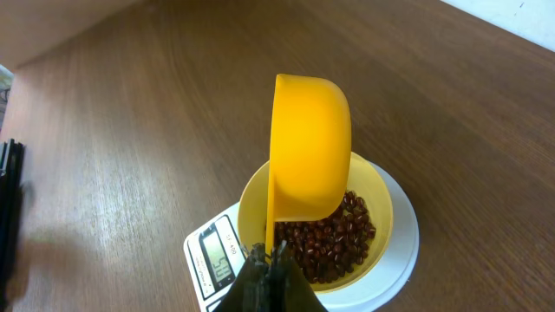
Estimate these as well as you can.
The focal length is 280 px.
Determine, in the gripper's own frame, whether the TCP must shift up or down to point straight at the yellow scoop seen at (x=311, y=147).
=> up
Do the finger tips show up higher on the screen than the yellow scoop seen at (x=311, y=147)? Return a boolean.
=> false
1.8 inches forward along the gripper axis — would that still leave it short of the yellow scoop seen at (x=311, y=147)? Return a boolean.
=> false
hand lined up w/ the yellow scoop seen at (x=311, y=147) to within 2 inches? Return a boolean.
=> true
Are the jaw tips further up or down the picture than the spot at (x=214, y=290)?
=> up
